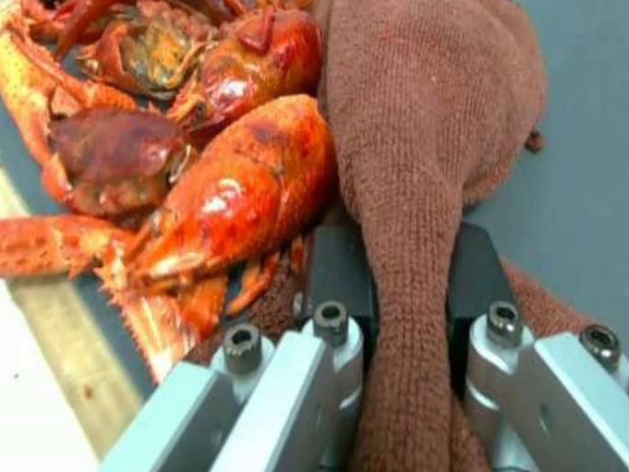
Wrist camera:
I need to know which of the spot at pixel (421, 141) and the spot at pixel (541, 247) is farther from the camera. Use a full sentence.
Looking at the spot at pixel (421, 141) and the spot at pixel (541, 247), the one further back is the spot at pixel (541, 247).
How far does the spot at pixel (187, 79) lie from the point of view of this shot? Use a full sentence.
The depth at the spot at pixel (187, 79) is 149 mm.
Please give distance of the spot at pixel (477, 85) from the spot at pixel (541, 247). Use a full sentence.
Measured in 3D, the distance from the spot at pixel (477, 85) to the spot at pixel (541, 247) is 49 mm.
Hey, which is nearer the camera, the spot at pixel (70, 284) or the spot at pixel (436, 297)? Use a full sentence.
Of the two, the spot at pixel (70, 284) and the spot at pixel (436, 297), the one nearest the camera is the spot at pixel (436, 297).
